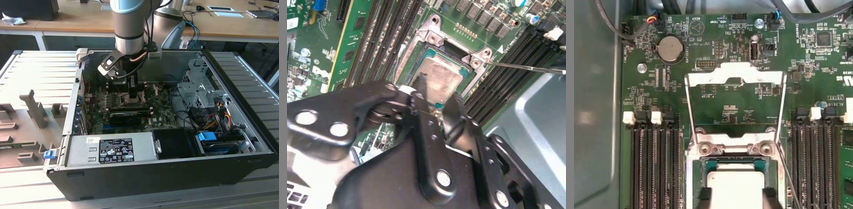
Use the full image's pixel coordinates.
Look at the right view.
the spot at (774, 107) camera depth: 186 mm
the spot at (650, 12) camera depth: 216 mm
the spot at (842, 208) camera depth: 168 mm
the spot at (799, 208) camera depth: 177 mm
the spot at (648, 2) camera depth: 215 mm
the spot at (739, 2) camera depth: 207 mm
